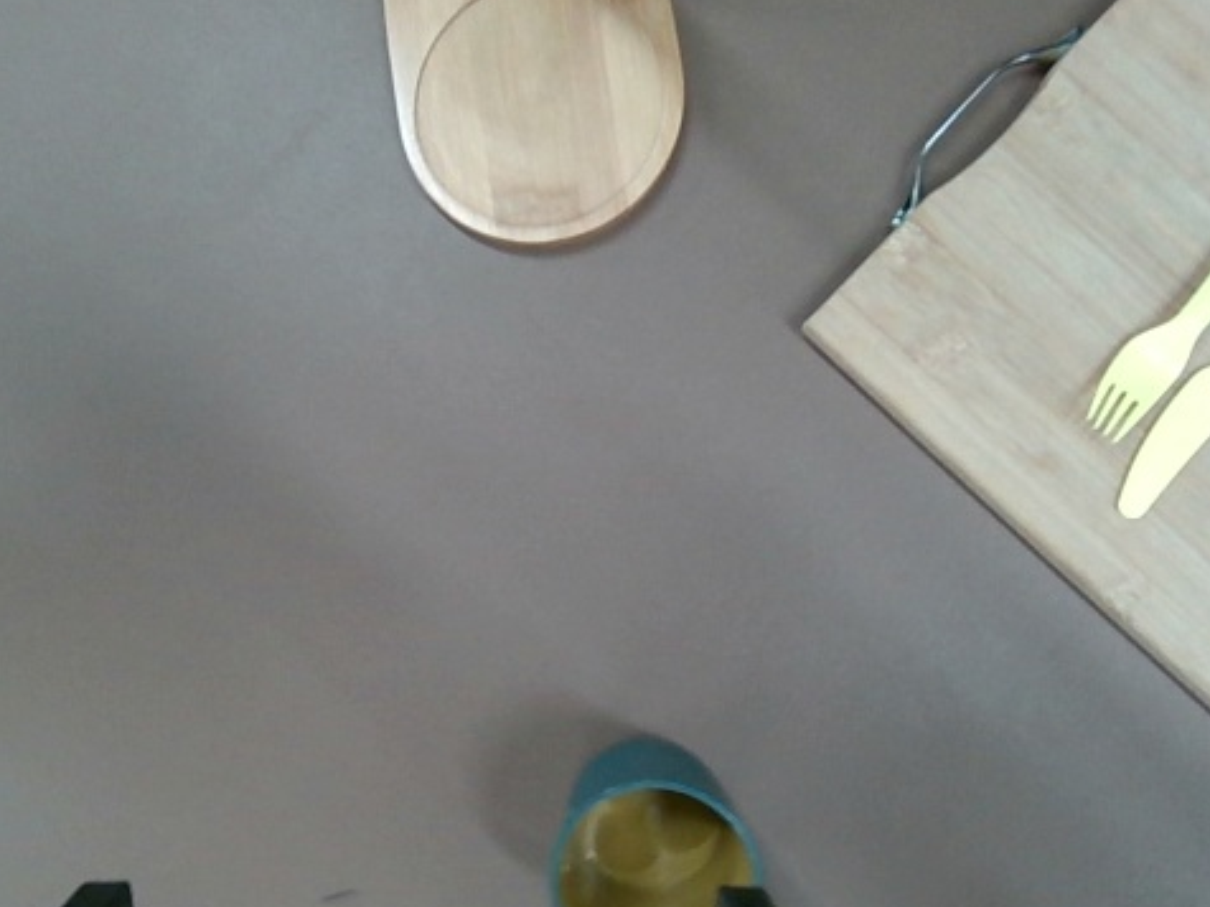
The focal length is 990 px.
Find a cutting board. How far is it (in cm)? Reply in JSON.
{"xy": [537, 57], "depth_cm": 47.4}
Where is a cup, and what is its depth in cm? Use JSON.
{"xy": [649, 839], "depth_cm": 47.7}
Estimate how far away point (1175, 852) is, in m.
0.449
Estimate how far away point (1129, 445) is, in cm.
43.3
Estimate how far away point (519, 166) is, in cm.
47.5
